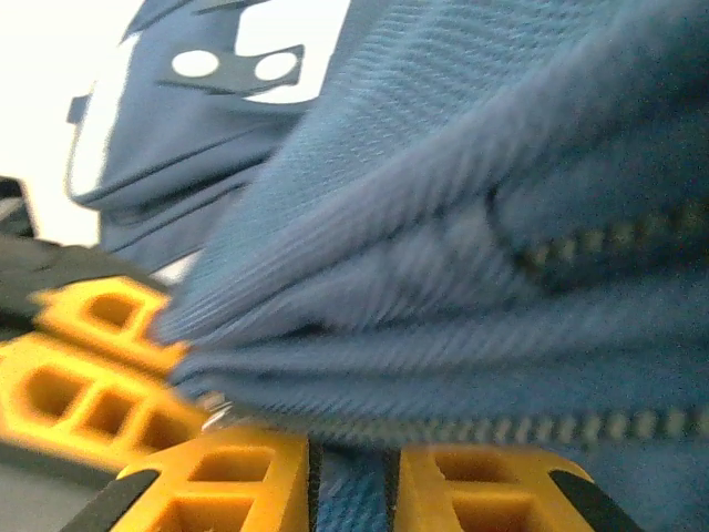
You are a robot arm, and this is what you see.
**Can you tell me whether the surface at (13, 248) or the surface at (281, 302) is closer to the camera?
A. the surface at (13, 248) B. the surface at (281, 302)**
B. the surface at (281, 302)

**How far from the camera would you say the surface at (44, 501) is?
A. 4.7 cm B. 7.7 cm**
B. 7.7 cm

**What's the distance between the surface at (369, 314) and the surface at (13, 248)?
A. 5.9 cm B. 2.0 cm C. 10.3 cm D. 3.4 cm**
C. 10.3 cm

